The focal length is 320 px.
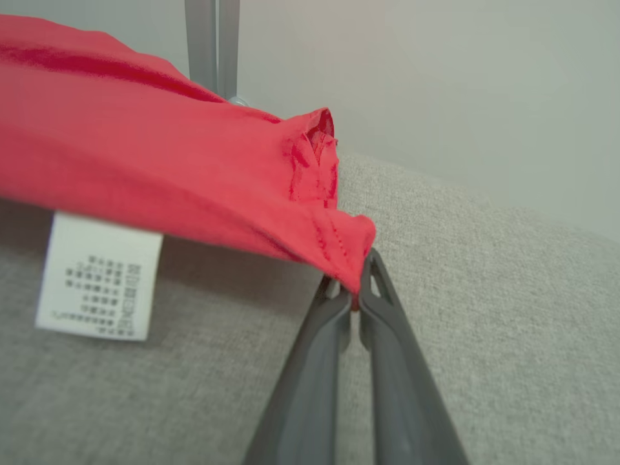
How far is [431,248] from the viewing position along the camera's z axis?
6.36 inches

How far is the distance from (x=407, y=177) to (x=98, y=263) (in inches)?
7.31

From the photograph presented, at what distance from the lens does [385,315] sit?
0.241 feet

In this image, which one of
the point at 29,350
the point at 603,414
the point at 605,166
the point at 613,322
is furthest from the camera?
the point at 605,166

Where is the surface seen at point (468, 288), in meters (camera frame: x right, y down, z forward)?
(0.077, 0.027, 0.147)

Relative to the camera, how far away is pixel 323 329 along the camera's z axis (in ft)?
0.23

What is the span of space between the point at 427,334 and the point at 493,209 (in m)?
0.13

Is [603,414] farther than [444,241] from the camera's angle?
No

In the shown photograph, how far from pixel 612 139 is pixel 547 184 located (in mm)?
103

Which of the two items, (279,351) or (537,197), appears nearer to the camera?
(279,351)

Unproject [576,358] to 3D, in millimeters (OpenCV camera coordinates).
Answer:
(121, 58, 130)

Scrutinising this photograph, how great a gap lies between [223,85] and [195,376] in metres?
0.50

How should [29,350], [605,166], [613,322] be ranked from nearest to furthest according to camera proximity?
[29,350]
[613,322]
[605,166]

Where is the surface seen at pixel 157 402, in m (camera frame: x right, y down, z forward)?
(-0.041, 0.046, 0.090)

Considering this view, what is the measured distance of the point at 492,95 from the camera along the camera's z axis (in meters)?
0.41

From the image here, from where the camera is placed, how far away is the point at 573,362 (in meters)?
0.13

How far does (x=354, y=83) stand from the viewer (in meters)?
0.45

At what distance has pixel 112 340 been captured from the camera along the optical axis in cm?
9.9

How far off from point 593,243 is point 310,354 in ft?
0.85

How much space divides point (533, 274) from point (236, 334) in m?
0.16

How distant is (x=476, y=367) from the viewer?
117 mm

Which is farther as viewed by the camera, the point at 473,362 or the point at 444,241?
the point at 444,241

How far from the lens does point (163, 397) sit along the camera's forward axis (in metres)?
0.09
